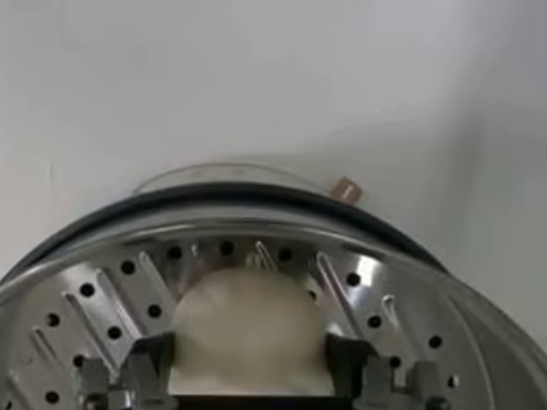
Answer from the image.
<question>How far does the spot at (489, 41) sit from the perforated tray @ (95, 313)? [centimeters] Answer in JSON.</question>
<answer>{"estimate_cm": 32.7}</answer>
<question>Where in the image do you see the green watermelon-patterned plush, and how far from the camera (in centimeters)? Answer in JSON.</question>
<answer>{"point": null, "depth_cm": null}</answer>
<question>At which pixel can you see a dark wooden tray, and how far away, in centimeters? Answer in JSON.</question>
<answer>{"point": null, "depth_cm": null}</answer>
